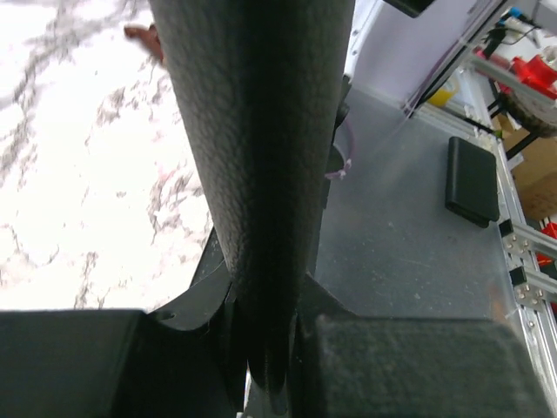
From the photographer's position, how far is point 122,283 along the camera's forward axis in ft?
1.240

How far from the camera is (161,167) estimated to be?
477 millimetres

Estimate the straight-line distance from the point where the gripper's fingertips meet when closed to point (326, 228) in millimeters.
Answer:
385

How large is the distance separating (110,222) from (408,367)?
436 millimetres

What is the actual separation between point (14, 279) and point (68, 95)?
27.7 centimetres

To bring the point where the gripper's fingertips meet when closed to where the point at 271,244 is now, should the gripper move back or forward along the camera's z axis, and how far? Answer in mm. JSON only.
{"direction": "back", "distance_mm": 79}

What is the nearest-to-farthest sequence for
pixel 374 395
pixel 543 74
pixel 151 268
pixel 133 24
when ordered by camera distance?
pixel 374 395 → pixel 151 268 → pixel 133 24 → pixel 543 74

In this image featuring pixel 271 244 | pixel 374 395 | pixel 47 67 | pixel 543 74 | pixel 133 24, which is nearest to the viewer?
pixel 374 395

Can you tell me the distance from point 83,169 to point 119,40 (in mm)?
285

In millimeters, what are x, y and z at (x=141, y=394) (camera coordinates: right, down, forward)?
(-15, 20, 37)

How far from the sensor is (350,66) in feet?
1.550

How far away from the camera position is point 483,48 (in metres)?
1.161

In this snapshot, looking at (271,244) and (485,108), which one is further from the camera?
(485,108)

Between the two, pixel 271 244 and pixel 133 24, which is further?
pixel 133 24

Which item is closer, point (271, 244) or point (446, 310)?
point (271, 244)

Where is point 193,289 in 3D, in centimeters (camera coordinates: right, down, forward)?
(-2.4, 2.1, 9.3)

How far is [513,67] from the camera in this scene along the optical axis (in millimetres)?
1207

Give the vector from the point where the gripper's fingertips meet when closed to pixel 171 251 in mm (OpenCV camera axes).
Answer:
(-128, 28, 270)

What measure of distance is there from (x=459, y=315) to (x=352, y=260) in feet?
0.640

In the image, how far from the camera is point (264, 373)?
11.0cm

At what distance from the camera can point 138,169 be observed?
1.516ft

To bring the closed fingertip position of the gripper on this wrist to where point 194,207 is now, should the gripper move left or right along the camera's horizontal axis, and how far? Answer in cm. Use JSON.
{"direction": "left", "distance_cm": 11.1}

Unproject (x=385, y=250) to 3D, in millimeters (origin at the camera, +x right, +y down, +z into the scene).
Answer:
(169, 60, 547)

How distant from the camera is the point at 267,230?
0.221ft

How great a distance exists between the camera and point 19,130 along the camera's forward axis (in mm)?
428

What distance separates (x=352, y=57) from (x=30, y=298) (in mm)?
481

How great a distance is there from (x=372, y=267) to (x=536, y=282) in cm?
34.3
